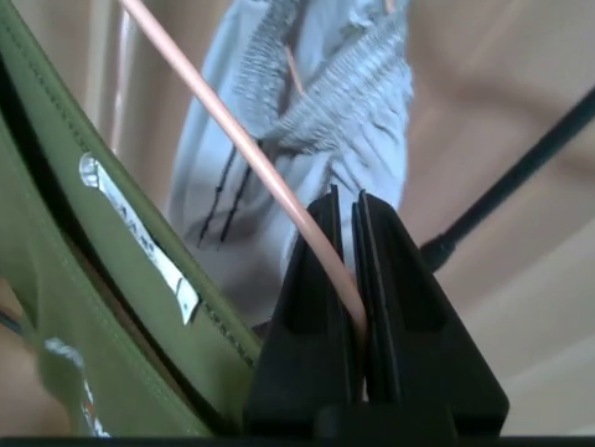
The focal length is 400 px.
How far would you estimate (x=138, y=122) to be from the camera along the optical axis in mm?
806

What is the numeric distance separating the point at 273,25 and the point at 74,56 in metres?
0.58

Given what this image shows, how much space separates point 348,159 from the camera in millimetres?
267

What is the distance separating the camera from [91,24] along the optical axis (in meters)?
0.72

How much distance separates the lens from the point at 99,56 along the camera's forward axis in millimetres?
745

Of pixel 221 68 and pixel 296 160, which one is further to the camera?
pixel 221 68

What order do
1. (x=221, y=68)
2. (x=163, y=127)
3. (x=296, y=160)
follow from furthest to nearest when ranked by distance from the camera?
(x=163, y=127)
(x=221, y=68)
(x=296, y=160)

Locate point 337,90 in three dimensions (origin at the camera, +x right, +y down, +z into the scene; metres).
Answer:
(0.026, -0.084, 0.256)

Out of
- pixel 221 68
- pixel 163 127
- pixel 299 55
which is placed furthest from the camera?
pixel 163 127

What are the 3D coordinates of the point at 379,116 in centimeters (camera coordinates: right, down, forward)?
(5.3, -6.8, 25.4)

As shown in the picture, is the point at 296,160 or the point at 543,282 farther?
the point at 543,282

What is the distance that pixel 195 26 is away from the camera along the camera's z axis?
664 mm

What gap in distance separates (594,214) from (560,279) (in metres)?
0.14

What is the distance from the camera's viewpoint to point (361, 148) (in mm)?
261

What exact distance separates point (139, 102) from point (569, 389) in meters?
1.02

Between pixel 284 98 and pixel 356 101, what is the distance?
0.16 m

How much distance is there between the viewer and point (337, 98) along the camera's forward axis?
25.8 cm

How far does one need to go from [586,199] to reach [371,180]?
1.527 ft

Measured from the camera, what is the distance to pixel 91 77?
31.38 inches

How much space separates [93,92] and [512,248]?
2.706 feet

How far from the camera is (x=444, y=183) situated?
61.9cm

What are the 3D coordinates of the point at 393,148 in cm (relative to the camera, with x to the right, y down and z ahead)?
(6.1, -4.7, 25.2)

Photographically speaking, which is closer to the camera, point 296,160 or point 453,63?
point 296,160
